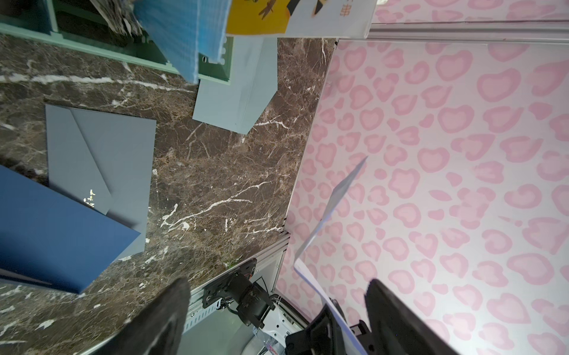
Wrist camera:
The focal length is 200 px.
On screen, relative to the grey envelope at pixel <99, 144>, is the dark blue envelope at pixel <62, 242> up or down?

down

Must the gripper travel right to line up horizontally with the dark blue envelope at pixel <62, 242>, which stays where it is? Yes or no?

no

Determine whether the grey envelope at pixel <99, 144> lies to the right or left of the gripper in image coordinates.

left

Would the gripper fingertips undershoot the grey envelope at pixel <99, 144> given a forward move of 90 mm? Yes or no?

yes

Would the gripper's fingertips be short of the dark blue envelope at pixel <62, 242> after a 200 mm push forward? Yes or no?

no

